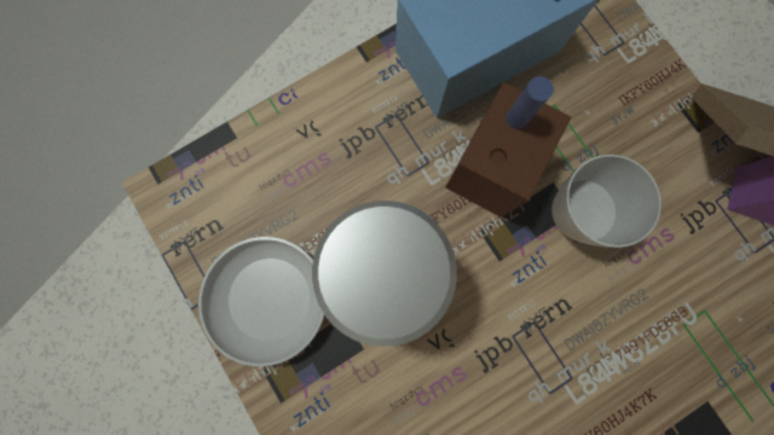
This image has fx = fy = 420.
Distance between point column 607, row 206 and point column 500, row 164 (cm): 11.5
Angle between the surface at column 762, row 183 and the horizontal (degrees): 90
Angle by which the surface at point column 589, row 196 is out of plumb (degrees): 90
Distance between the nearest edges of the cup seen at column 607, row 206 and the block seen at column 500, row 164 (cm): 2.2
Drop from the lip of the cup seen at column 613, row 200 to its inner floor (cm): 4.2
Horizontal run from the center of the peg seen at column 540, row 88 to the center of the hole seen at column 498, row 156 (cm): 2.8
